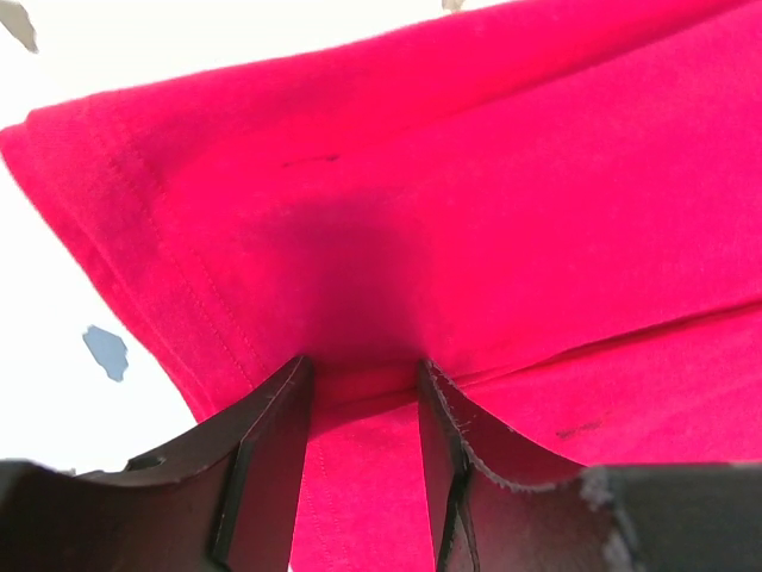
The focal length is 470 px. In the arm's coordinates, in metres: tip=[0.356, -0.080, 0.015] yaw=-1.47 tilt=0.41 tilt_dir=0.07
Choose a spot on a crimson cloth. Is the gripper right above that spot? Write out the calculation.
Crimson cloth: pixel (508, 193)
Spot straight below the gripper: (363, 365)
Offset right in the picture: about 0.041 m
Offset up in the picture: about 0.055 m
Picture right, in the arm's axes = (cos(yaw), sin(yaw)) = (cos(-1.47), sin(-1.47)) = (0.101, -0.995)
Picture up, in the arm's axes = (-sin(yaw), cos(yaw)) = (0.995, 0.101)
Move = offset right * picture right + offset up * picture up = 0.041 * (0.101, -0.995) + 0.055 * (0.995, 0.101) = (0.059, -0.035) m
Goal = tip + move = (0.356, -0.080) + (0.059, -0.035) = (0.415, -0.115) m
Length of the move = sqrt(0.059^2 + (-0.035)^2) = 0.069 m
Lined up (within 0.02 m)? 0.069 >= 0.02, so no
